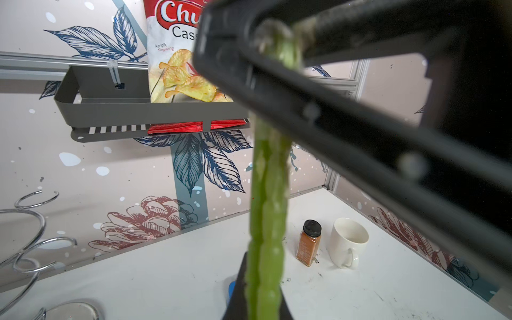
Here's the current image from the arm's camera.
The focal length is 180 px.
### To set a sponge in the opposite half of the image from the white mug seen at x=347, y=246, should the robot put it in the right or left half?
Left

### Would the centre of the photo get closer to the white mug seen at x=347, y=246 if the white mug seen at x=347, y=246 were nudged slightly leftward?
Yes

